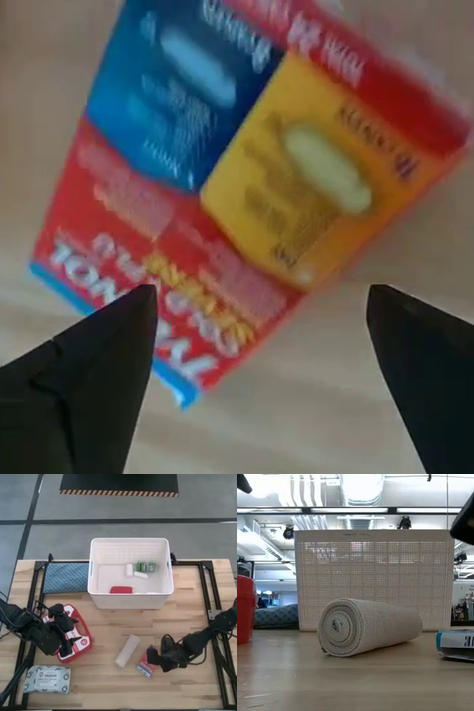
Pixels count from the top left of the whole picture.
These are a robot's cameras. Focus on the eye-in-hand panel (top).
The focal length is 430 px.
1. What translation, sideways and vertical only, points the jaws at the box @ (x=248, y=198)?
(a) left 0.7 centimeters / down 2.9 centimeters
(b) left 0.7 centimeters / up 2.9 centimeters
(b)
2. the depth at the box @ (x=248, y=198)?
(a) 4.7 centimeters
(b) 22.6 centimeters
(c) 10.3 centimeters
(c)
